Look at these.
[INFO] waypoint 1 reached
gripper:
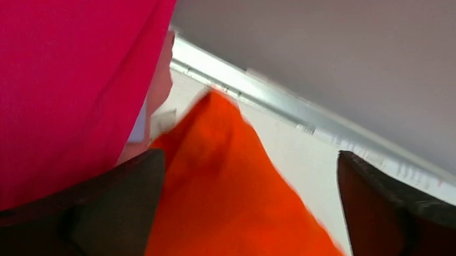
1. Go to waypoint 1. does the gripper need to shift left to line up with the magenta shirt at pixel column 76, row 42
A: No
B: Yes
B
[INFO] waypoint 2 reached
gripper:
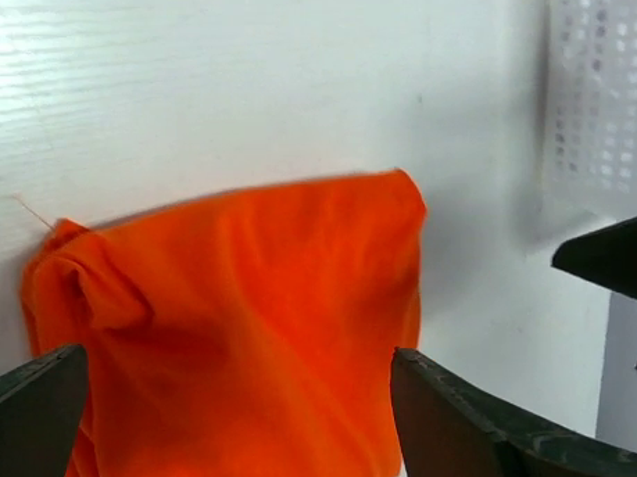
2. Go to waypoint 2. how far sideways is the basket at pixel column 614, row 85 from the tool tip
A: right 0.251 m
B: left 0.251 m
A
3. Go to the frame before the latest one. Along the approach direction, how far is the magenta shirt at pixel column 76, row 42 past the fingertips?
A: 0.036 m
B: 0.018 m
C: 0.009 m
A
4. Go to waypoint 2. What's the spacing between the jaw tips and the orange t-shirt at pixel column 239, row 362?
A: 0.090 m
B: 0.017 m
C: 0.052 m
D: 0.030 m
A
